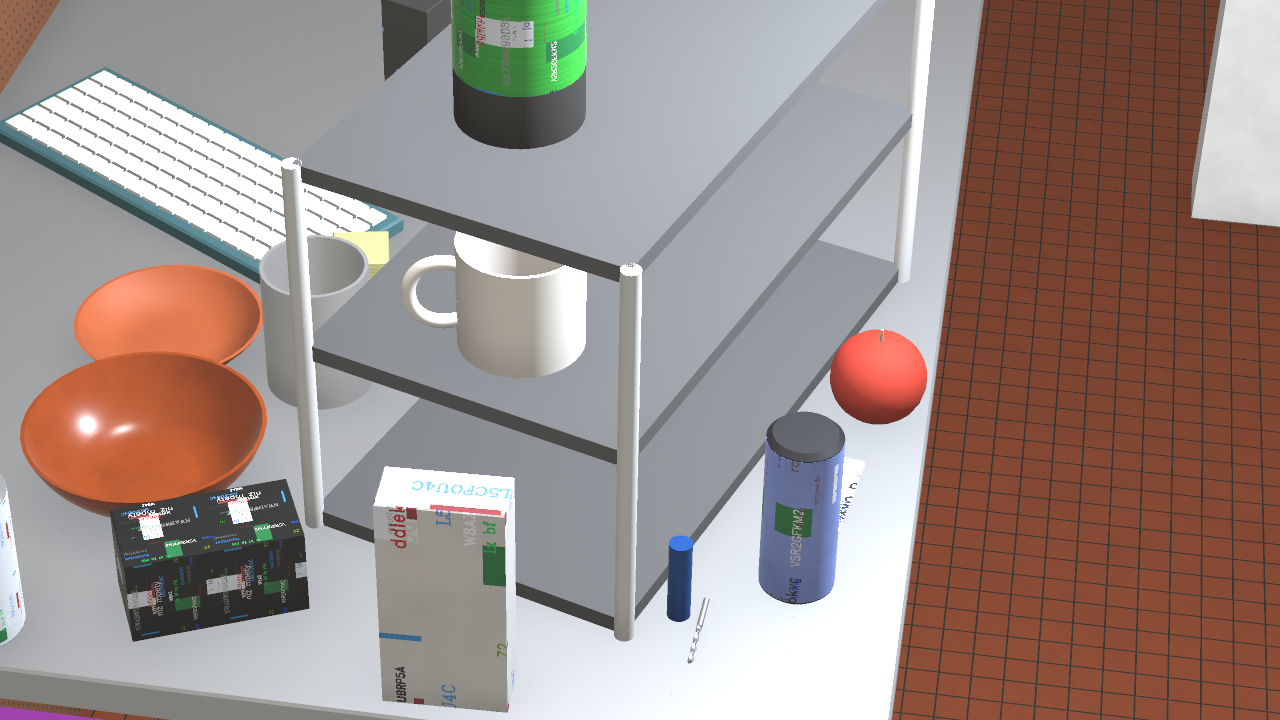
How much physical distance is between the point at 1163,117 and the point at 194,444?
6.833 feet

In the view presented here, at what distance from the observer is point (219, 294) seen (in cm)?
224.5

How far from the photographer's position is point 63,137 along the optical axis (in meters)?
2.423

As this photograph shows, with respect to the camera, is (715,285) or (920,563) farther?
(920,563)

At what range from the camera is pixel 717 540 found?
204.4 centimetres

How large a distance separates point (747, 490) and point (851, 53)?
0.625 metres

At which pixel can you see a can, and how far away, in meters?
[801, 507], 1.934 meters

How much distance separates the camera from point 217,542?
1.930 m

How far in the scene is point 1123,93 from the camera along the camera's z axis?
12.884 ft

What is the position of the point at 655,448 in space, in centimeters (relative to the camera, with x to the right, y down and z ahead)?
(1.1, 6.5, 210.6)

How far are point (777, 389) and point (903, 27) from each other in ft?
1.885

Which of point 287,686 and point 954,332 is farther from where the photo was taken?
point 954,332

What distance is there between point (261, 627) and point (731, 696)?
12.77 inches

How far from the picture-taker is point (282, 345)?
6.983ft

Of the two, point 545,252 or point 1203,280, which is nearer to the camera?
point 545,252

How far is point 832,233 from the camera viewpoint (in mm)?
2354

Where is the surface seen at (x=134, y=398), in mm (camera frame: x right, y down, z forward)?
(-372, 28, 2125)

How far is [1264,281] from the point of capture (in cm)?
357.8
